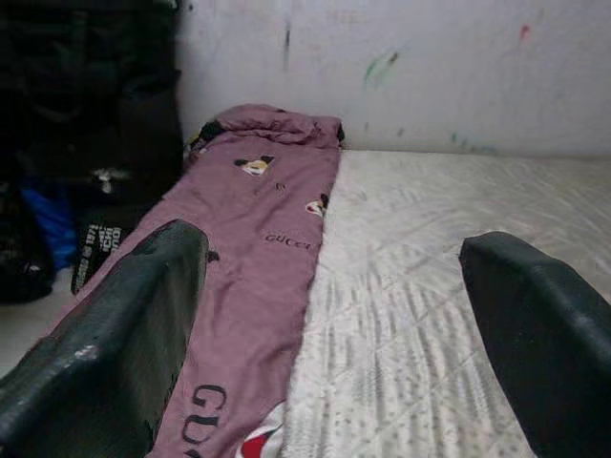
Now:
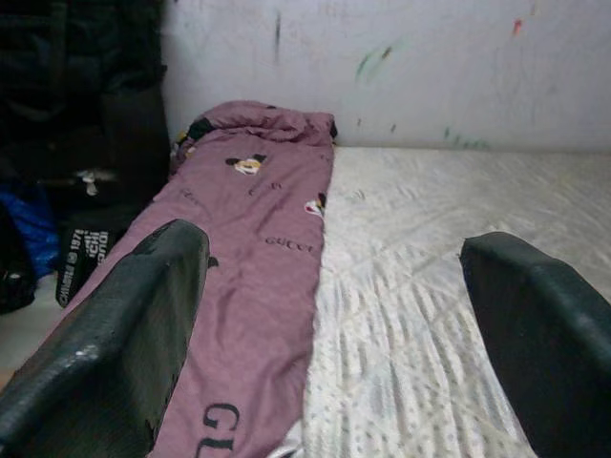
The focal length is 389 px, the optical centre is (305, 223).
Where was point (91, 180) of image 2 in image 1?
[106, 179]
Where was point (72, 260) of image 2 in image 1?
[86, 253]
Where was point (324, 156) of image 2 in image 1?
[329, 158]
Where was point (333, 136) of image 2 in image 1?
[340, 140]
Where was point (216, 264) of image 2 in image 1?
[216, 259]
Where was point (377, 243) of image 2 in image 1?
[374, 243]
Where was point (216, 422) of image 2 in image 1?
[204, 401]
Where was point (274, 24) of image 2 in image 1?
[284, 30]
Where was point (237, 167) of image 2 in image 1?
[244, 168]
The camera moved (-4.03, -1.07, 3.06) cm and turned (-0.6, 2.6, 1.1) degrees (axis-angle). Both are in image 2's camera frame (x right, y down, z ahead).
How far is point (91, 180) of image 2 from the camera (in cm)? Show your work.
Same point in image 1: (106, 179)
Lens distortion: small
With the camera's turn undone = (106, 179) rotated by (0.6, -2.6, -1.1) degrees = (82, 178)
Disparity in x = 82 - 91 = -9 px, too small to triangulate
Depth ≈ 111.3 cm
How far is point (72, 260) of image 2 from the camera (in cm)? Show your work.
Same point in image 1: (86, 253)
Lens distortion: small
With the camera's turn undone = (86, 253) rotated by (0.6, -2.6, -1.1) degrees = (63, 254)
Disparity in x = 63 - 72 = -9 px, too small to triangulate
Depth ≈ 106.7 cm
